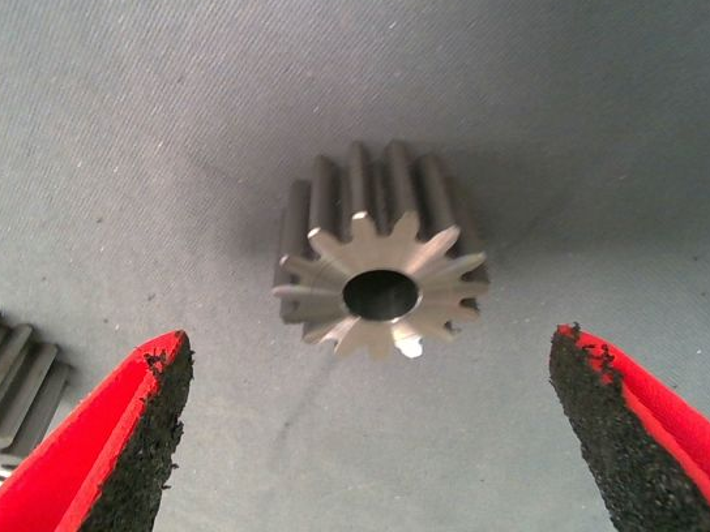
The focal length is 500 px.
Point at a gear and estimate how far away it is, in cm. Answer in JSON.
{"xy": [386, 287], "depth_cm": 10.5}
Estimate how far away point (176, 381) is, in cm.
9.3
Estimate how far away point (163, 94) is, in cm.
9.8
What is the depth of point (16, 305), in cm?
13.5
